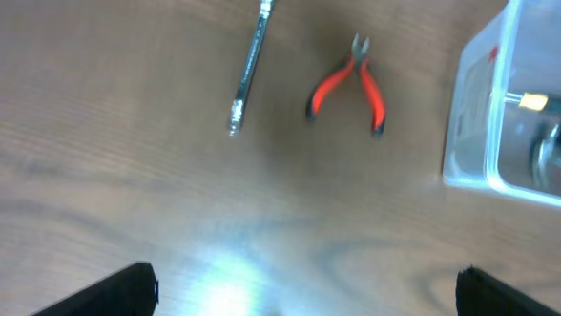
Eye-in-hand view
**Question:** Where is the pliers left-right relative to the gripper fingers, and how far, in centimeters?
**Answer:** 5.5 cm to the right

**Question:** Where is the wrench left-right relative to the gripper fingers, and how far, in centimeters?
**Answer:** 7.3 cm to the left

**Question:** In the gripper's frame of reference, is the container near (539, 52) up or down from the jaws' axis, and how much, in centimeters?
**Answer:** 4.1 cm up

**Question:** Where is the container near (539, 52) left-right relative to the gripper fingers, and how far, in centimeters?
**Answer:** 27.0 cm to the right

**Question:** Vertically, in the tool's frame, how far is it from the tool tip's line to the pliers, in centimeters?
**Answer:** 3.2 cm up

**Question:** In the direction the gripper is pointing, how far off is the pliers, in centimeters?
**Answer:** about 28.9 cm

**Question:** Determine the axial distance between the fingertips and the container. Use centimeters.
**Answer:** about 31.1 cm

